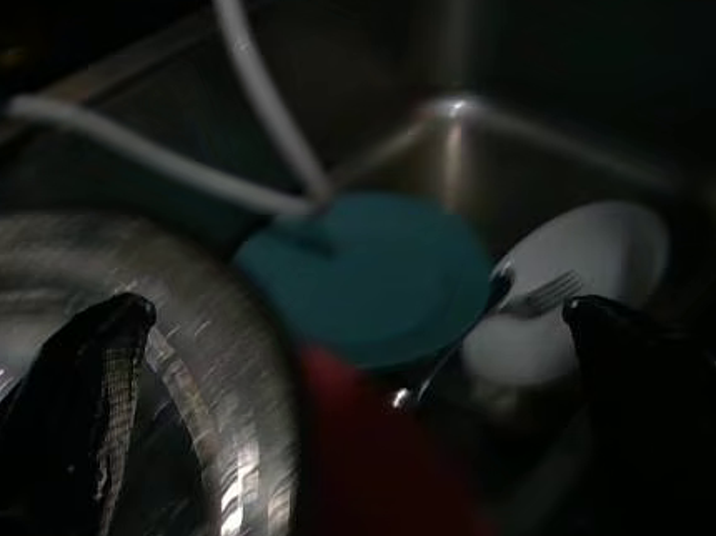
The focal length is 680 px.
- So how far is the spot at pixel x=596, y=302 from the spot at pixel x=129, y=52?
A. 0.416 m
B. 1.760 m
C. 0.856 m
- A
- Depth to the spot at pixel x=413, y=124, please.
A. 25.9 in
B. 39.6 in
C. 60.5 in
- A
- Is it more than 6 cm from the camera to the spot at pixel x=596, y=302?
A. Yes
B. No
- A
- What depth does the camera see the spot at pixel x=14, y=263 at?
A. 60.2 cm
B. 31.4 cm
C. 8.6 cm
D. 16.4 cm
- D
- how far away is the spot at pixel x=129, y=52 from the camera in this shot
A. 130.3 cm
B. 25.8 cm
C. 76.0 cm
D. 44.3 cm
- D
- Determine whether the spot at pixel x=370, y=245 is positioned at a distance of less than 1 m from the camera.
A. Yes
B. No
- A
